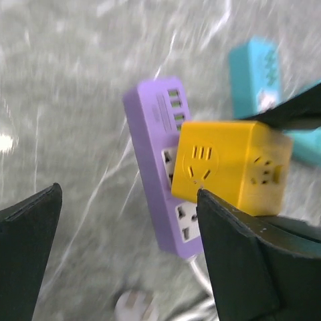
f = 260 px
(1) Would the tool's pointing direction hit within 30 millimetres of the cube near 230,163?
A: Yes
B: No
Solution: B: No
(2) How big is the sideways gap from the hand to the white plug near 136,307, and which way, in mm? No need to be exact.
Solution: Right: 5 millimetres.
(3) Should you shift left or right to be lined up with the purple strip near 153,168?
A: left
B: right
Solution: B: right
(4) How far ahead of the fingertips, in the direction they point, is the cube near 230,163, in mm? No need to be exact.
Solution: 21 millimetres.
